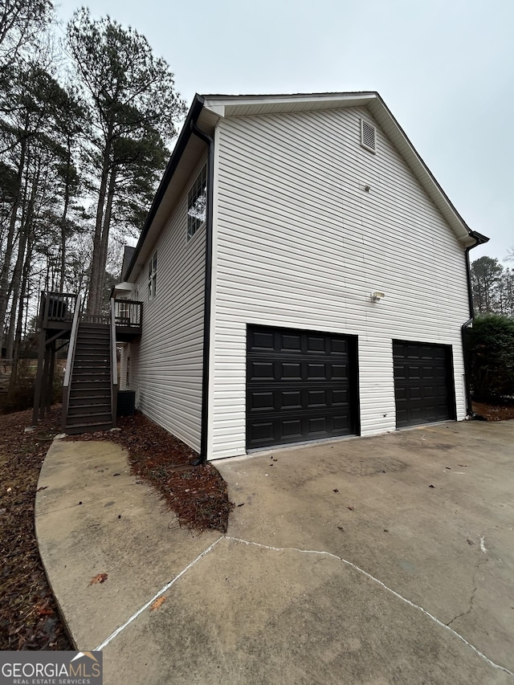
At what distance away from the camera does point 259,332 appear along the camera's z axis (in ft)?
15.8

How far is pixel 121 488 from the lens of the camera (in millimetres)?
3322

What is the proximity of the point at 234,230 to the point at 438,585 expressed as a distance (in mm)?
4728

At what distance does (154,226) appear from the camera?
25.6 feet

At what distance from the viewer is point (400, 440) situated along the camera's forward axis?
215 inches

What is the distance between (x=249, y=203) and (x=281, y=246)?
92 cm

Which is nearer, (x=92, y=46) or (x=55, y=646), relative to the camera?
(x=55, y=646)

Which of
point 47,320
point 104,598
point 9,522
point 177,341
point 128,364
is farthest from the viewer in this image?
point 128,364

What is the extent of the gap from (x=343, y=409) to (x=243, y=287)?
325 cm

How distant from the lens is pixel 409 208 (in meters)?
7.41

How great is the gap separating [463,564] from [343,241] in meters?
5.47

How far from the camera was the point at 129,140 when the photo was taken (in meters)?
12.9

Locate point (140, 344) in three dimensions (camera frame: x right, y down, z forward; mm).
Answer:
(-4428, 61, 10461)

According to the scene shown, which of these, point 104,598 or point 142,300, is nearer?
point 104,598

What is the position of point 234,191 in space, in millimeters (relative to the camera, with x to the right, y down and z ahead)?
(-376, -2572, 4703)

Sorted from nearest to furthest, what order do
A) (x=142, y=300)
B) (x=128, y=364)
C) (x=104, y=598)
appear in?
(x=104, y=598) → (x=142, y=300) → (x=128, y=364)

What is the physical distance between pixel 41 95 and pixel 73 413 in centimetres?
1329

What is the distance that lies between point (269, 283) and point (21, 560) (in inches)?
172

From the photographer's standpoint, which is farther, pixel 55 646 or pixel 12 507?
pixel 12 507

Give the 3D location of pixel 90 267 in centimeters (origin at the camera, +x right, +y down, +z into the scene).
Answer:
(-1264, -567, 2094)

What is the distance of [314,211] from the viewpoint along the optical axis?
559 centimetres

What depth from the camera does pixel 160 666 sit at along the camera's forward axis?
1.30 meters

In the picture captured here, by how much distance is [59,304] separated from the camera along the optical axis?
8500 mm
